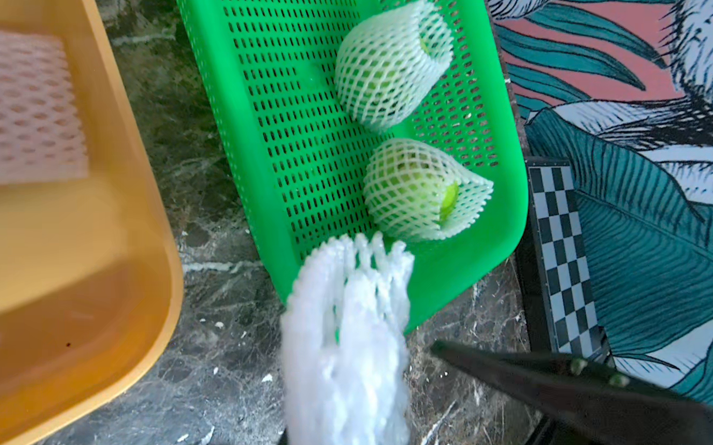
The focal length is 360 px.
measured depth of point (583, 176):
586 millimeters
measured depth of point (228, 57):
170 millimeters
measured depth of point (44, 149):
178 millimeters
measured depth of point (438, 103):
367 millimeters
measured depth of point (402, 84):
291 millimeters
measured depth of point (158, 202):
171 millimeters
